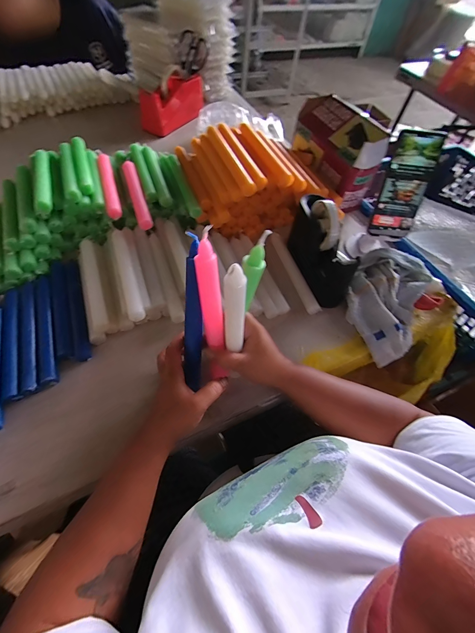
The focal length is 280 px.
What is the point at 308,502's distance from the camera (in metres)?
0.238

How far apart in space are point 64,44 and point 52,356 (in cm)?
128.5

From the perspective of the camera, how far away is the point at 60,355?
40.7cm

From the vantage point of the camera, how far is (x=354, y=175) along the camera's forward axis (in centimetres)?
57.5

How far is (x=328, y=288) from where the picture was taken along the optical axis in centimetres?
49.8

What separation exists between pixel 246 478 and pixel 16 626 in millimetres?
215

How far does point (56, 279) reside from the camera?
0.481 m

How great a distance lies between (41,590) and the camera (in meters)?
0.245

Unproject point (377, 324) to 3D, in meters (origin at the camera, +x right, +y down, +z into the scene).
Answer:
(0.231, 0.013, 0.464)

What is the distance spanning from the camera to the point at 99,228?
537 mm

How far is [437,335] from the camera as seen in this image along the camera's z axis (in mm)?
523

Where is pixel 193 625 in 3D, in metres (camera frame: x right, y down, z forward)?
(-0.028, 0.199, 0.181)

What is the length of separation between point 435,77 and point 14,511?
193.3cm

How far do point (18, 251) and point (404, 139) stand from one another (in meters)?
0.660

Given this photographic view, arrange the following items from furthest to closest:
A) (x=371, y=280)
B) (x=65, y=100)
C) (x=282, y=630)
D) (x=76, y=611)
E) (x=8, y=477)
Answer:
(x=65, y=100)
(x=371, y=280)
(x=8, y=477)
(x=76, y=611)
(x=282, y=630)

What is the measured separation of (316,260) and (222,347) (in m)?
0.254

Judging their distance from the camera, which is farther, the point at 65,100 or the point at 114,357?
the point at 65,100

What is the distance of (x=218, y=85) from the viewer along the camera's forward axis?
954mm

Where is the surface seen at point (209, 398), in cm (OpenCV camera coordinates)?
(-3.2, 9.4, 32.1)

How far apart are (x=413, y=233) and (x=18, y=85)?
1148 mm

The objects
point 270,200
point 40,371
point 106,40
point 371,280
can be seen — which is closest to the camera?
point 40,371

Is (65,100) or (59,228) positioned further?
(65,100)

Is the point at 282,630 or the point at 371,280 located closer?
the point at 282,630
